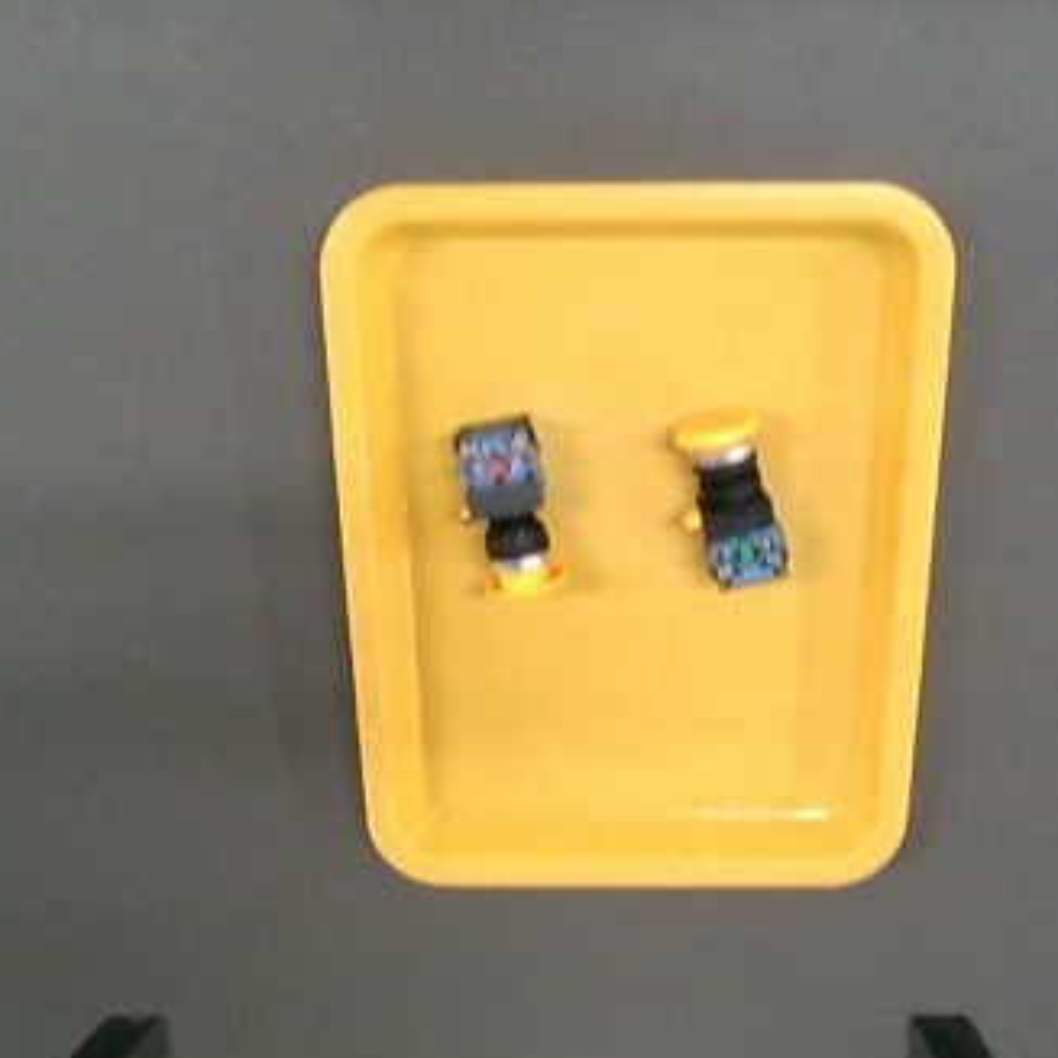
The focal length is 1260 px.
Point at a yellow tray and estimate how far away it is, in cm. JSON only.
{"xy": [635, 726], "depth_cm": 62.5}
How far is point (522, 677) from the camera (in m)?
0.62
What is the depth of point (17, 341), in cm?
56.5
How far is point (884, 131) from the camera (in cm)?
52.6
